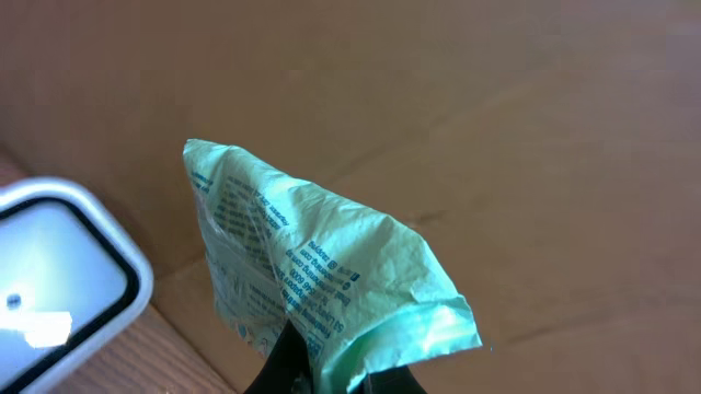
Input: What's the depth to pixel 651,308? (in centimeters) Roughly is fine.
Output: Around 18 cm
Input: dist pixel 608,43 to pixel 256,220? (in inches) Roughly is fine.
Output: Around 6 in
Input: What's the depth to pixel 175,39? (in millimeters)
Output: Around 192 mm
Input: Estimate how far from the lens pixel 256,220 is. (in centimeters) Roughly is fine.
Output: Around 9 cm
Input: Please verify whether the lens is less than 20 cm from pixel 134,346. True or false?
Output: False
